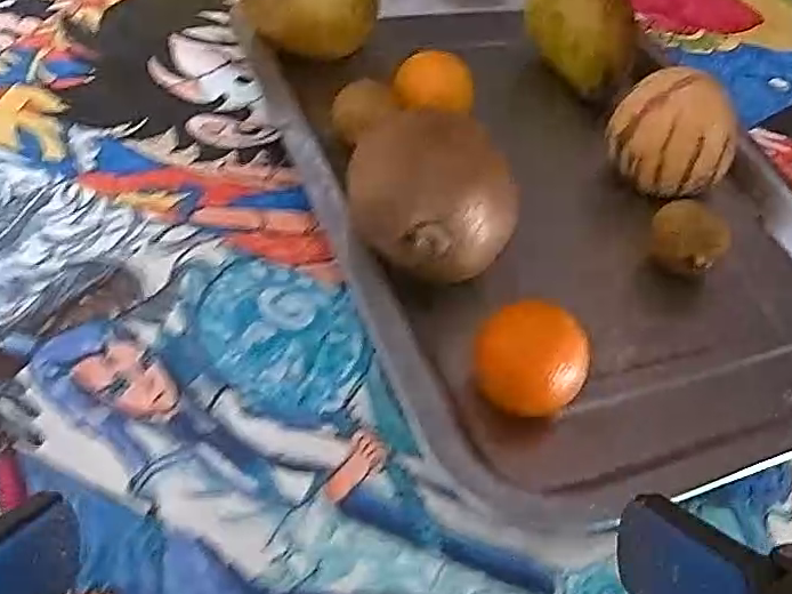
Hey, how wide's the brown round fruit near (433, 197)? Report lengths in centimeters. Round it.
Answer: Approximately 5 centimeters
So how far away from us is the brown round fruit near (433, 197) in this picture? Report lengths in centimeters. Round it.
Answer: Approximately 25 centimeters
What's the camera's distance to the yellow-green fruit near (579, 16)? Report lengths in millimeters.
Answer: Approximately 353 millimeters
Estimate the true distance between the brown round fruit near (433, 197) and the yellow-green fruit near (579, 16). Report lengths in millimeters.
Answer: Approximately 160 millimeters
